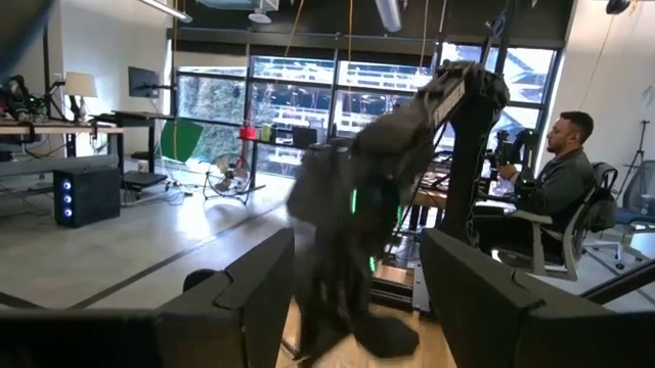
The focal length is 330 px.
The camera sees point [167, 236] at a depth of 10 feet.
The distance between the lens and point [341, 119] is 14 feet.
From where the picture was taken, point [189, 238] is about 10 feet away.
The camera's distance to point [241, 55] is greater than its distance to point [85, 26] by 3 feet.
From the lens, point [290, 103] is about 14 feet away.
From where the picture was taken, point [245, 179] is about 14 feet away.
